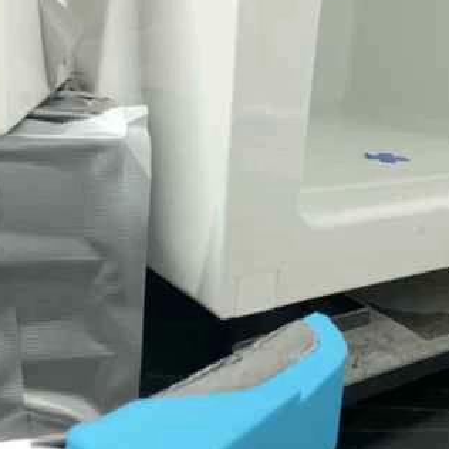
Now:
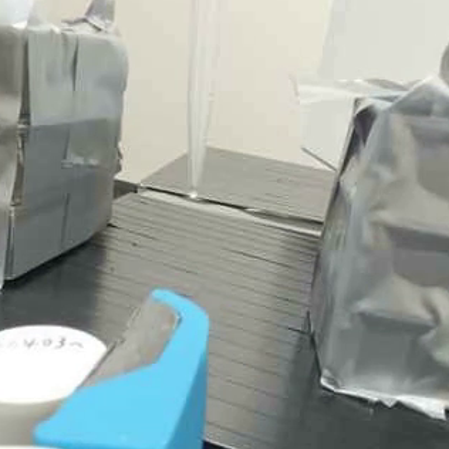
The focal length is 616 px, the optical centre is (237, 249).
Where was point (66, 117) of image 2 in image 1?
out of view
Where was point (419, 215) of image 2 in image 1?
out of view
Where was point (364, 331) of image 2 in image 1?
out of view
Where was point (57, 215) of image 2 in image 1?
out of view
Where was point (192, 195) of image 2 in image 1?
out of view
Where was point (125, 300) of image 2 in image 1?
out of view
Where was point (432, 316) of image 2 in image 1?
out of view
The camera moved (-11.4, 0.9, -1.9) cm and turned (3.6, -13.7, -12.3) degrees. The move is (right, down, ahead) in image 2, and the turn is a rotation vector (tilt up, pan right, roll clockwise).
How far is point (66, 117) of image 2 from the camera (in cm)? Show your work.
Same point in image 1: out of view, so can't triangulate
Depth by eye ≈ 28.7 cm
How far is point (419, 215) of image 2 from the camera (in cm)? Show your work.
Same point in image 1: out of view, so can't triangulate
Depth by eye ≈ 22.3 cm
